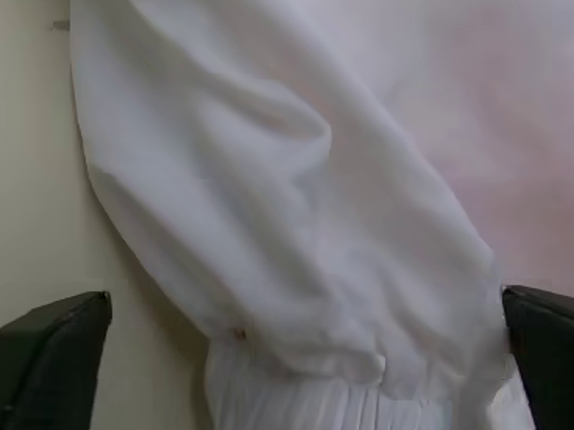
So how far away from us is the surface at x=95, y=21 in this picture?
About 8.2 cm from the camera.
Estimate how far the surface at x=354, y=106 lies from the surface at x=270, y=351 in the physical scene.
I'd say 3.7 cm.
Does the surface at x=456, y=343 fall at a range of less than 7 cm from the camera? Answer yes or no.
no
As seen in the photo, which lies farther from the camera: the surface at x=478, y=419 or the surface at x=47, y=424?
Probably the surface at x=478, y=419.
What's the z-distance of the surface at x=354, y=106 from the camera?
About 8.8 cm.
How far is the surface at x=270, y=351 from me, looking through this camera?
Somewhere near 8.8 cm.
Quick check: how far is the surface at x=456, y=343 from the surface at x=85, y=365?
Just about 5.5 cm.
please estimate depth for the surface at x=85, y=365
It's about 8.9 cm away.
